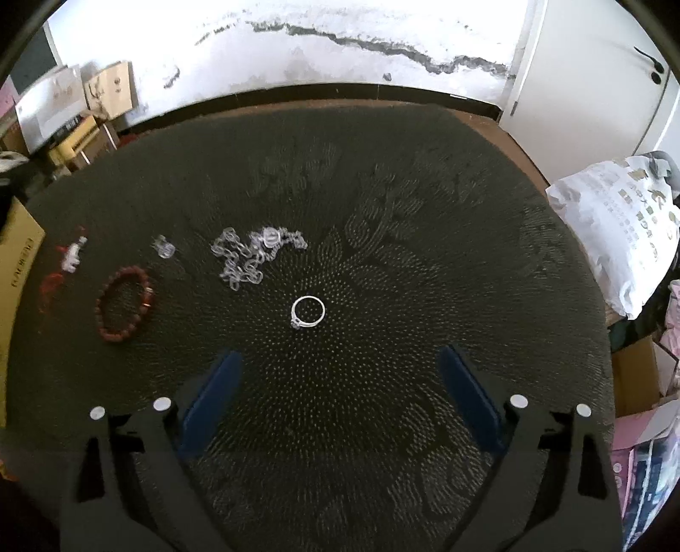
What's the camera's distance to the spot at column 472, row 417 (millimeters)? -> ~75 millimetres.
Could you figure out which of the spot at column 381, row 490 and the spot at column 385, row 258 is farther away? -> The spot at column 385, row 258.
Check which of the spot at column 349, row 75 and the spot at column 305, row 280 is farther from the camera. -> The spot at column 349, row 75.
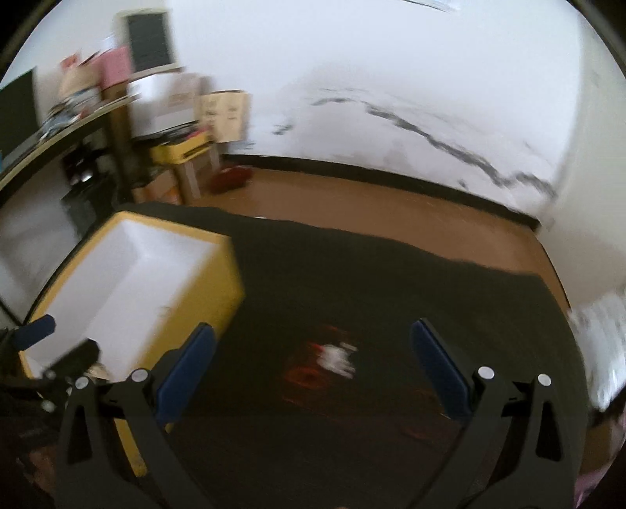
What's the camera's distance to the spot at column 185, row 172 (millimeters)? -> ~1148 millimetres.
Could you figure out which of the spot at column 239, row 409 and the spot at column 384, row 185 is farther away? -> The spot at column 384, row 185.
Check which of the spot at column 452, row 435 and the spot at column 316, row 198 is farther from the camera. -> The spot at column 316, row 198.
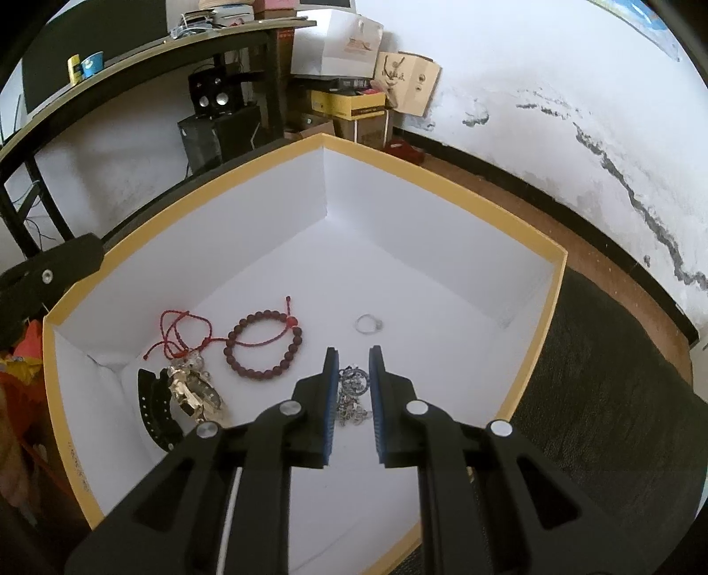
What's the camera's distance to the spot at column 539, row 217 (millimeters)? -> ~1128 millimetres.
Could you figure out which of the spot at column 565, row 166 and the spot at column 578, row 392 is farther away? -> The spot at column 565, row 166.
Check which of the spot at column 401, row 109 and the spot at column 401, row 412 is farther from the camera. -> The spot at column 401, row 109.
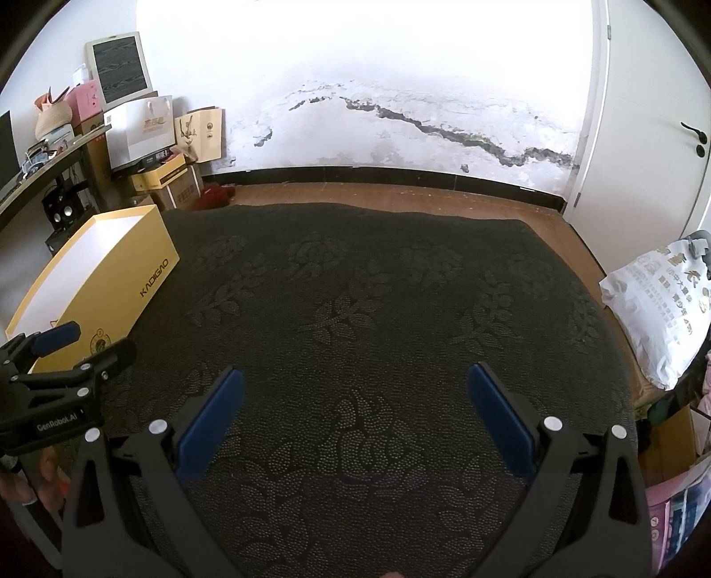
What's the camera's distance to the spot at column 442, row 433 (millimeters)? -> ~209 millimetres.
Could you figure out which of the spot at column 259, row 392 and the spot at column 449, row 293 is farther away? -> The spot at column 449, row 293.
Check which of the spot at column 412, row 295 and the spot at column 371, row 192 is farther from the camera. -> The spot at column 371, row 192.
